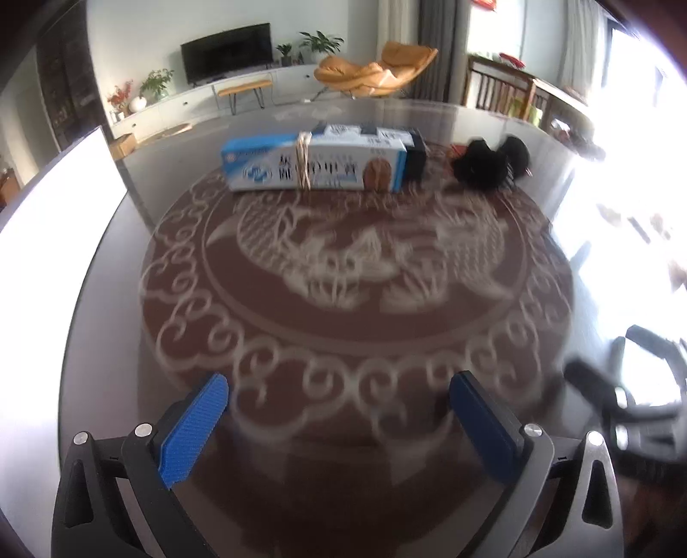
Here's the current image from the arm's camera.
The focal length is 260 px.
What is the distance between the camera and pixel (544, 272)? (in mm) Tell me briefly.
About 151 mm from the camera.
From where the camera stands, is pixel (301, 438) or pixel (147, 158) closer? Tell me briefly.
That would be pixel (301, 438).
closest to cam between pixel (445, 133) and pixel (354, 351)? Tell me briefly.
Pixel (354, 351) is nearer the lens.
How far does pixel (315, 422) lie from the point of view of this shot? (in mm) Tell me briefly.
It's 105 mm away.
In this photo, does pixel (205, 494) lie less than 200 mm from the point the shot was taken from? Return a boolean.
True
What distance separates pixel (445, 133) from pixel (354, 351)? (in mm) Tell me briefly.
approx 348 mm
